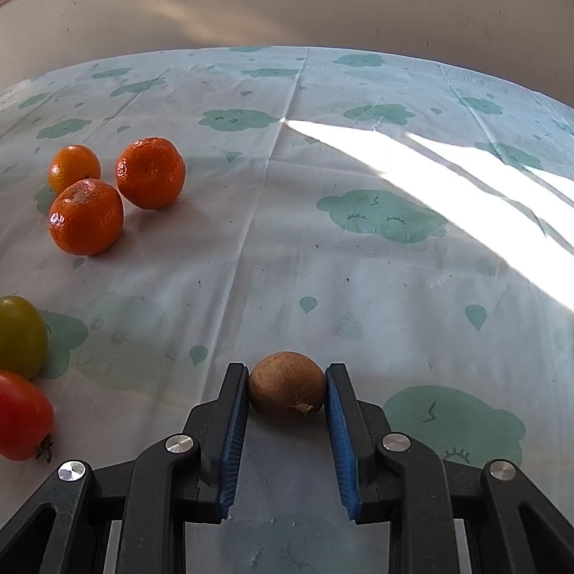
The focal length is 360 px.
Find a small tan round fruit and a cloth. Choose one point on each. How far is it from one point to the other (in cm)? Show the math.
Small tan round fruit: at (287, 386), depth ≈ 10.5 cm
Cloth: at (549, 214), depth ≈ 19.6 cm
Difference across the image ≈ 20.0 cm
Depth difference = 19.6 − 10.5 = 9.1 cm
Distance = √(difference across the image² + depth difference²) = √(20.0² + 9.1²) = 22.0 cm
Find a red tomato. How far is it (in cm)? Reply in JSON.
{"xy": [11, 415], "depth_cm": 8.9}
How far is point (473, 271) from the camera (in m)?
0.16
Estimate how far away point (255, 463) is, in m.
0.11
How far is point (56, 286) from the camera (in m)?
0.16
